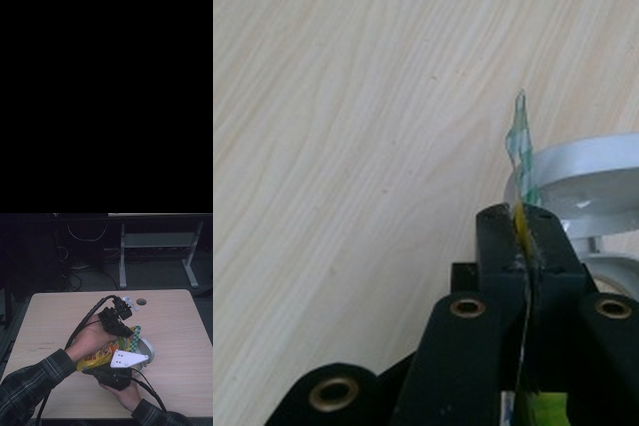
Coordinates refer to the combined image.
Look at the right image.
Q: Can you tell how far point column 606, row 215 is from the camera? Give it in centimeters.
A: Roughly 18.1 cm from the viewpoint.
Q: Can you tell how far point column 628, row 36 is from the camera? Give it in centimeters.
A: Roughly 33.4 cm from the viewpoint.
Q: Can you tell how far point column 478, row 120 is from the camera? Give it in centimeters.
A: Roughly 32.5 cm from the viewpoint.
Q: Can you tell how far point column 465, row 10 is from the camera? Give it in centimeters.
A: Roughly 35.3 cm from the viewpoint.
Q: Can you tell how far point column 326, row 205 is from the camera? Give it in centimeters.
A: Roughly 31.8 cm from the viewpoint.
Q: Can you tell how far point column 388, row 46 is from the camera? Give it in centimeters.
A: Roughly 35.0 cm from the viewpoint.
